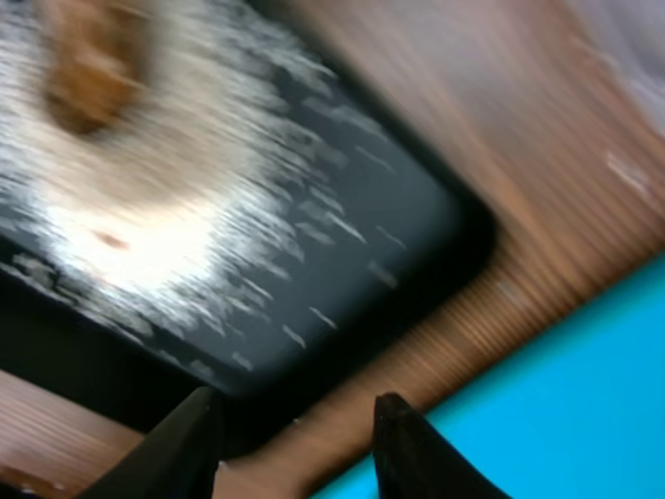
how about the spot at (320, 200), is it farther than 300mm from the camera
Answer: nope
distance the spot at (248, 304) and the spot at (510, 157)
Answer: 139mm
how about the spot at (510, 157), is it farther than 500mm from the camera
Answer: nope
Measure how far the spot at (320, 200) and the spot at (464, 280) are from each other.
Answer: 88mm
Say whether the spot at (464, 280) sits closer to the lens than the spot at (621, 406) does.
Answer: yep
